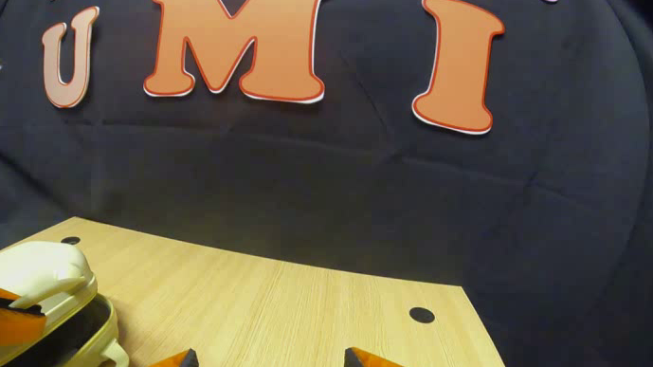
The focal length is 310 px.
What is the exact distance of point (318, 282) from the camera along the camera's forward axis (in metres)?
0.608

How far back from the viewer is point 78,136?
582 millimetres

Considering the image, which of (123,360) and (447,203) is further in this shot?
(447,203)

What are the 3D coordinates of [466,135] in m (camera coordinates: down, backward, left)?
(-0.110, -0.529, -0.268)

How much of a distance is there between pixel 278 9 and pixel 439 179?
0.467 metres

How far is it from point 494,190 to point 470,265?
205 millimetres

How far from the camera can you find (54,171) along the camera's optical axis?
626mm

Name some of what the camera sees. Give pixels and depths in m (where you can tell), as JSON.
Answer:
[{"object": "pale yellow suitcase", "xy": [38, 273]}, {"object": "wooden table", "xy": [275, 321], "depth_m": 0.461}]

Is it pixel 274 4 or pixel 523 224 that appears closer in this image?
pixel 274 4

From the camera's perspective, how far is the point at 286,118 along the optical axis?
21.55 inches

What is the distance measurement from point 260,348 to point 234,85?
51.9 centimetres

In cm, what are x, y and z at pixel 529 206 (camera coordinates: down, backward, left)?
(3.4, -55.9, -45.2)

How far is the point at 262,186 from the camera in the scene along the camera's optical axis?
60.3cm

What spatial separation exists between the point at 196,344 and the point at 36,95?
891 mm

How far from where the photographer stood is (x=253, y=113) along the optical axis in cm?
54.7

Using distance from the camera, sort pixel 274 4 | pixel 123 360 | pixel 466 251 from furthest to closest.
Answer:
1. pixel 466 251
2. pixel 274 4
3. pixel 123 360

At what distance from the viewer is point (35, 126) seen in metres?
0.575

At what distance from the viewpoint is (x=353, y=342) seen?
1.428 ft
